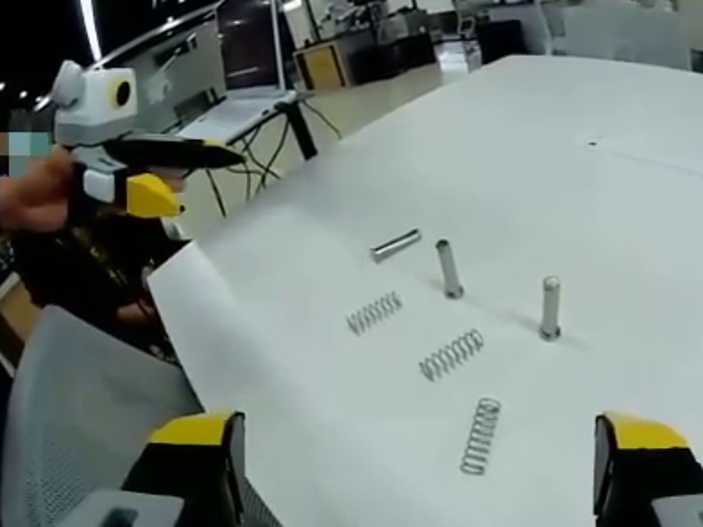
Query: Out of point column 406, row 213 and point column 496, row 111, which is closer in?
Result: point column 406, row 213
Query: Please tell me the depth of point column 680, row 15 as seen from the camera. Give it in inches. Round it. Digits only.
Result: 27
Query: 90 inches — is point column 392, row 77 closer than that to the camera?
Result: No.
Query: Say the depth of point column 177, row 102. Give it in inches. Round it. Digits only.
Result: 204
